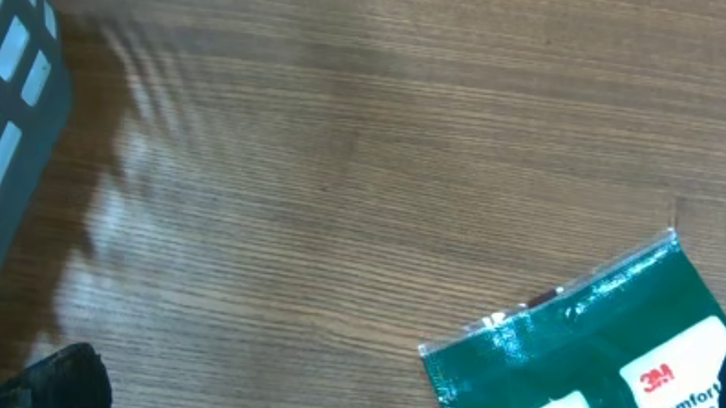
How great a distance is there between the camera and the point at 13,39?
218 mm

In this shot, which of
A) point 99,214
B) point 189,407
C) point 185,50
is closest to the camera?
point 189,407

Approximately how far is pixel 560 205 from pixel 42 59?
0.235 metres

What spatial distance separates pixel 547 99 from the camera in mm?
301

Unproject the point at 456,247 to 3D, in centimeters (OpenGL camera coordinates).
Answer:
(4.4, -2.0, -27.9)

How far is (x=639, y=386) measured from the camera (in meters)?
0.260

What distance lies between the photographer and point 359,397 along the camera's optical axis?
261 millimetres

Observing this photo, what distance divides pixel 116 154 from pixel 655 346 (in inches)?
10.49

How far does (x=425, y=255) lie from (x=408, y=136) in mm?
60

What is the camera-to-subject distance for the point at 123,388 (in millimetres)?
262

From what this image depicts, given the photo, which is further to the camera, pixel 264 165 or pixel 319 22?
pixel 319 22

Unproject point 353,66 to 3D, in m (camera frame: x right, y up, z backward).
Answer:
(-0.004, 0.071, -0.304)

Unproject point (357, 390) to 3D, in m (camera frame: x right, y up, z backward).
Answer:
(-0.002, -0.080, -0.262)

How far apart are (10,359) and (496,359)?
206mm

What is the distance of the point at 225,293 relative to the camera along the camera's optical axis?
10.72 inches

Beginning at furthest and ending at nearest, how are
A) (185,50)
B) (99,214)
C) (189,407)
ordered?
(185,50), (99,214), (189,407)

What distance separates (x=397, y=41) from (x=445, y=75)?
3.1 centimetres

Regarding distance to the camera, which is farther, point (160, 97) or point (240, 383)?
point (160, 97)

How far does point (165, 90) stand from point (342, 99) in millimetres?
87

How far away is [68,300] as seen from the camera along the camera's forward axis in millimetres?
271

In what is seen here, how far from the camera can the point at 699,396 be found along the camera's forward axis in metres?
0.258

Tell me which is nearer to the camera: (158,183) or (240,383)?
(240,383)

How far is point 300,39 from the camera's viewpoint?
307mm
